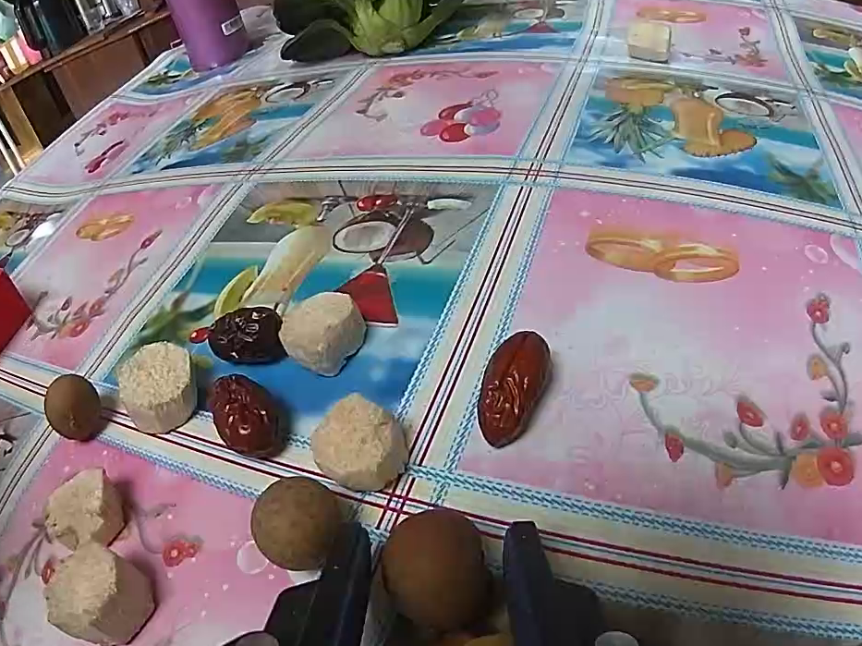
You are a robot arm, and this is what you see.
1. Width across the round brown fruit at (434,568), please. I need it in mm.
I'd estimate 21 mm.
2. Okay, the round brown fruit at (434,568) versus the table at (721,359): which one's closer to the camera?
The round brown fruit is the nearer one.
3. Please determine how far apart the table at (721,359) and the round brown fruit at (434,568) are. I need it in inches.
About 4.0 in, straight-line.
